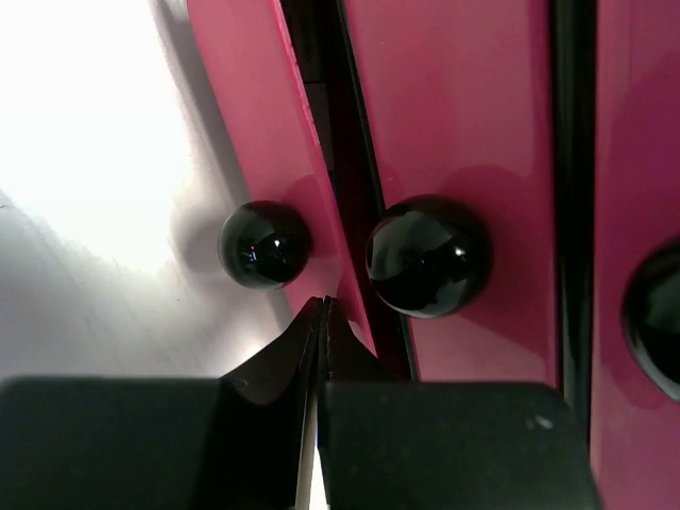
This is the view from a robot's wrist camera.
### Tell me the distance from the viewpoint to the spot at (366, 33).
The spot at (366, 33) lies at roughly 9.8 cm from the camera.

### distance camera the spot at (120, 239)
Looking through the camera, the spot at (120, 239) is about 14.1 cm away.

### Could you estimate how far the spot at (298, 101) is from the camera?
In this image, the depth of the spot at (298, 101) is roughly 11.2 cm.

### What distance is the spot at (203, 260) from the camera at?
In this image, the depth of the spot at (203, 260) is roughly 16.1 cm.

